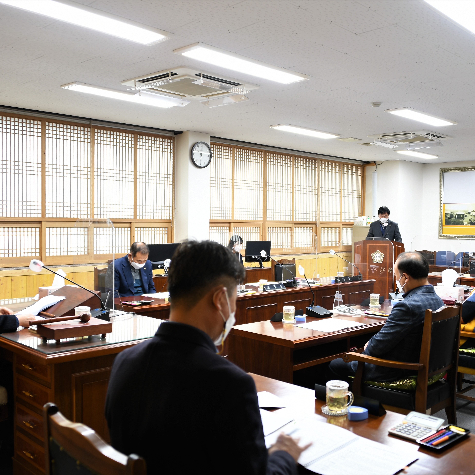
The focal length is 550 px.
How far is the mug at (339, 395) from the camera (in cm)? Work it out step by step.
Edges: (337, 380), (337, 415)
Actual size: about 13.6 cm
Size in the image = 415 - 380 = 35 px
Depth = focal length * actual size / size in the image = 550 * 13.6 / 35 = 213.7 cm
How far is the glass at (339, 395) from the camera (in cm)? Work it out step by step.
Edges: (337, 379), (337, 415)
Actual size: about 13.6 cm
Size in the image = 415 - 379 = 36 px
Depth = focal length * actual size / size in the image = 550 * 13.6 / 36 = 207.8 cm
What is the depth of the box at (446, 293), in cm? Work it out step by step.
Edges: (434, 291), (464, 294)
Actual size: about 27.8 cm
Size in the image = sqrt((464 - 434)^2 + (294 - 291)^2) = 30 px
Depth = focal length * actual size / size in the image = 550 * 27.8 / 30 = 509.7 cm
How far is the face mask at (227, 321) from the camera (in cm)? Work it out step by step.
Edges: (226, 289), (215, 346)
Actual size: about 15.2 cm
Size in the image = sqrt((226 - 215)^2 + (346 - 289)^2) = 58 px
Depth = focal length * actual size / size in the image = 550 * 15.2 / 58 = 144.1 cm
